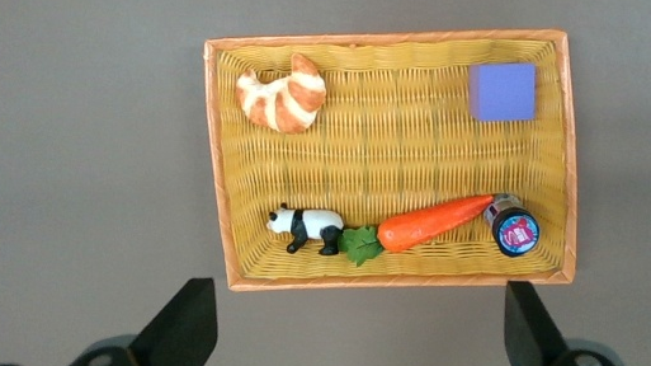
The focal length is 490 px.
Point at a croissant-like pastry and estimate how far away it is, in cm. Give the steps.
Pixel: (283, 104)
Endpoints: (244, 112), (324, 83)
Span in pixels = √((324 − 244)² + (112 − 83)²) = 85 px
Real span ≈ 9.7 cm
Depth = focal length × real span ÷ span in pixels = 490 × 9.7 ÷ 85 = 55.9 cm
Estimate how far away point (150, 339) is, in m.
0.116
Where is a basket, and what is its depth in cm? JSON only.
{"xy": [394, 144], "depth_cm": 59.8}
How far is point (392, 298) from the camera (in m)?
0.622
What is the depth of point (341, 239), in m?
0.582
